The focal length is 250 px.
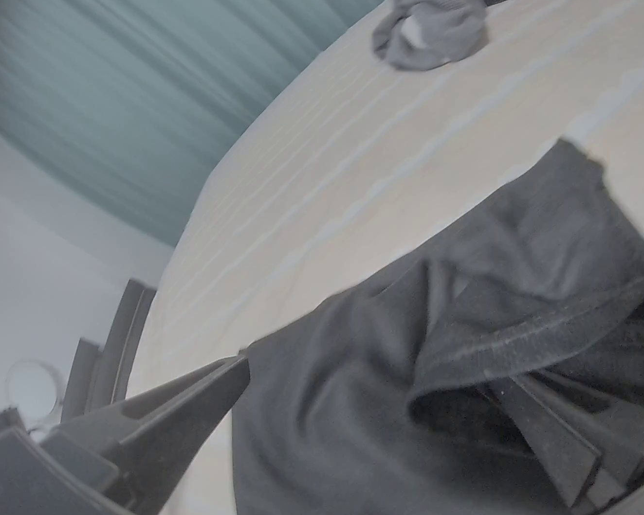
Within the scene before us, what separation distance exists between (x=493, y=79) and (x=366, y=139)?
0.469ft

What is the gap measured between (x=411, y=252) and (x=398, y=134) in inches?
5.24

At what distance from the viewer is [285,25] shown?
982 millimetres

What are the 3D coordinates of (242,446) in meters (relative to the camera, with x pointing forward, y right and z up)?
(0.175, -0.067, -0.150)

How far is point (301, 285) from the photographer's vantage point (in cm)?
22.5

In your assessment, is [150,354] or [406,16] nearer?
[406,16]

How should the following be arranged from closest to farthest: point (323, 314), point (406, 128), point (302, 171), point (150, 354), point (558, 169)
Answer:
point (558, 169), point (323, 314), point (406, 128), point (302, 171), point (150, 354)

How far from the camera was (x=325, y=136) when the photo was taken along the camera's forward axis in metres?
0.343

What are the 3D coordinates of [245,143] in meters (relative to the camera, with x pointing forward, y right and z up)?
(0.957, -0.323, 0.454)

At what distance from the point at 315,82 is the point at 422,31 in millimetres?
497

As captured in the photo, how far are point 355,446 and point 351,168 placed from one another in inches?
9.20

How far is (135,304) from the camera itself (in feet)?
6.511

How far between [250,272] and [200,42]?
1479 millimetres

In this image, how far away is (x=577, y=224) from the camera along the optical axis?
76 millimetres

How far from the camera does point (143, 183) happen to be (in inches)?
68.64

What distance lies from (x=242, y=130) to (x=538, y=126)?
65.24 inches

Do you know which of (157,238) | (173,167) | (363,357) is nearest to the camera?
(363,357)

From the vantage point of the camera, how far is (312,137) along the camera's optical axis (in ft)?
1.263

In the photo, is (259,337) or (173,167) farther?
(173,167)

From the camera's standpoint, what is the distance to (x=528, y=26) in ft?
0.442

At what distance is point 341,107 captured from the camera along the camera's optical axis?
35.6 cm

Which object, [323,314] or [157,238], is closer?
[323,314]

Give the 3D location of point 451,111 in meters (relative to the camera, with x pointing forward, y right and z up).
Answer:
(0.174, 0.108, 0.124)
